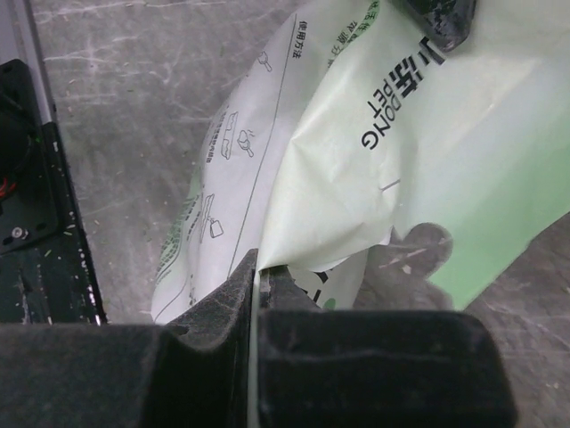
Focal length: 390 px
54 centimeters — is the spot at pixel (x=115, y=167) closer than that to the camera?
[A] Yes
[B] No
[A] Yes
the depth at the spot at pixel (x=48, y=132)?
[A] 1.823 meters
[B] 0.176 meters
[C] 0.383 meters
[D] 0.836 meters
[C] 0.383 meters
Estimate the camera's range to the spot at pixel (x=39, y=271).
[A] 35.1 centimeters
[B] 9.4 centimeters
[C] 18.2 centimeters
[A] 35.1 centimeters
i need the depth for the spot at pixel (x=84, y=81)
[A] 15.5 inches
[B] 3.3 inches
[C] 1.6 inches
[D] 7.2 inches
[A] 15.5 inches
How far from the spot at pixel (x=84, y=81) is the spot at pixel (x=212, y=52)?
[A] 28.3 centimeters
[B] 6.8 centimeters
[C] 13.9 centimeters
[C] 13.9 centimeters
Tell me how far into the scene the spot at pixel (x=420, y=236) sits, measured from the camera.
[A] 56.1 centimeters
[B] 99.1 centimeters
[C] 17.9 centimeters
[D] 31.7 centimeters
[D] 31.7 centimeters
